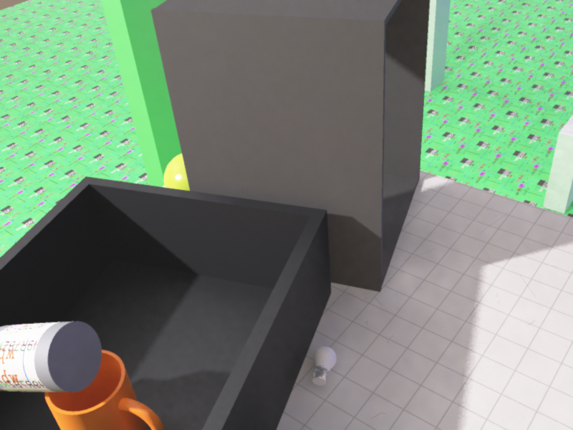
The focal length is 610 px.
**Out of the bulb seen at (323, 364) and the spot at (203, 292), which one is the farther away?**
the spot at (203, 292)

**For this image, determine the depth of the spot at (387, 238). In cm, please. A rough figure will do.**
around 76cm

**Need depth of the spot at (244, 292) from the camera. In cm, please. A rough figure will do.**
around 71cm

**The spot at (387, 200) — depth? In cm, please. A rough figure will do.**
around 83cm

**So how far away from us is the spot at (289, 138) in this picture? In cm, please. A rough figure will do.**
around 62cm

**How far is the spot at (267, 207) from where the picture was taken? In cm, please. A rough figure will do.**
around 64cm

